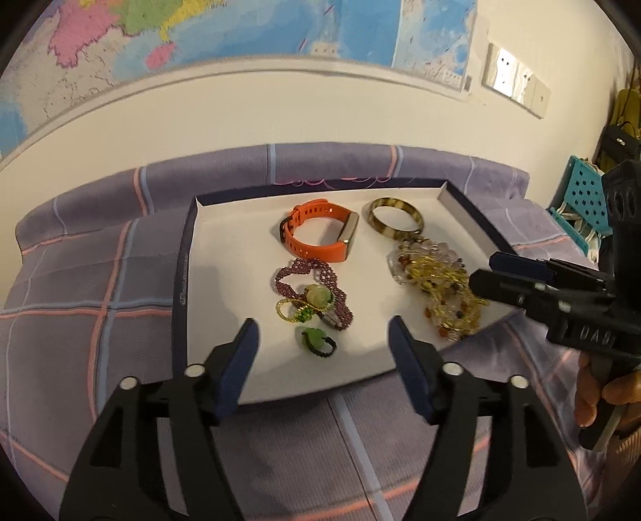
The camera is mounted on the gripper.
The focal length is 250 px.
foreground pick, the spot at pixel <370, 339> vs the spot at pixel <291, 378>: the spot at pixel <291, 378>
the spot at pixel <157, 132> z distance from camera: 21.5 cm
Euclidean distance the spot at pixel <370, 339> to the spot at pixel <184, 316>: 12.2 cm
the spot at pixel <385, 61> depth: 22.7 cm
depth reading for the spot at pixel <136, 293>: 15.8 cm
